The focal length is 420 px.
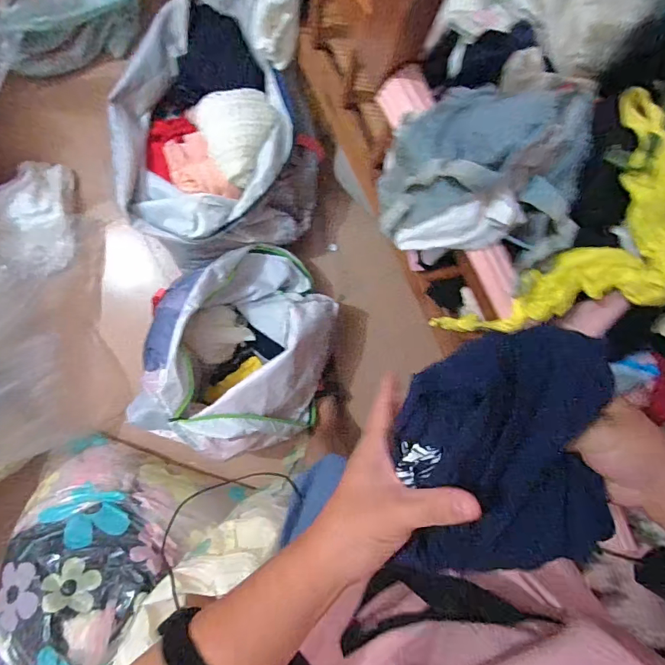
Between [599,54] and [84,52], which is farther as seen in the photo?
[84,52]

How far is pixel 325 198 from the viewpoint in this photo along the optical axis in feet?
3.95

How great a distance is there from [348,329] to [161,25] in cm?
85.7

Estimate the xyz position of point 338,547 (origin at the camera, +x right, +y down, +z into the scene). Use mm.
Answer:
(4, 144, 280)

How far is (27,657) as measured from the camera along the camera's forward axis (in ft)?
2.80

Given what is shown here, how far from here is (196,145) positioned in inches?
39.03

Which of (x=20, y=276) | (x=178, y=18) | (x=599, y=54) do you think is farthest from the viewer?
(x=20, y=276)

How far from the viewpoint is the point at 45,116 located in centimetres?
119.7

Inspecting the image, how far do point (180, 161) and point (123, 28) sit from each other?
51.5 centimetres

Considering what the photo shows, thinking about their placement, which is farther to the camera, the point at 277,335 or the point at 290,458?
the point at 290,458

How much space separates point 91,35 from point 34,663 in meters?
1.49

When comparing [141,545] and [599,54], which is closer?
[599,54]

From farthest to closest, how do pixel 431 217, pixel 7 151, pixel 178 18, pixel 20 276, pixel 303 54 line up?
1. pixel 7 151
2. pixel 20 276
3. pixel 178 18
4. pixel 303 54
5. pixel 431 217

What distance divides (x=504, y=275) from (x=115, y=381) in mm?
1115

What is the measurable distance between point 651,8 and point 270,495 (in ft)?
3.56

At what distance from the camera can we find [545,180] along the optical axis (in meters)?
0.48

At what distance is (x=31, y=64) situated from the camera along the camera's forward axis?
1.08m

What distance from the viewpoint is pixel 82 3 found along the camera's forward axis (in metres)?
1.04

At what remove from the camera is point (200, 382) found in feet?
3.87

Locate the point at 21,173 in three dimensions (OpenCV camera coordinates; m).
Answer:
(-0.830, -0.424, 1.120)

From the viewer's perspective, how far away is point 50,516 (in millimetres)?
978

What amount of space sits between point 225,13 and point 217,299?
2.199ft

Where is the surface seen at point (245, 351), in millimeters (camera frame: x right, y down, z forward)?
(-229, 51, 1105)
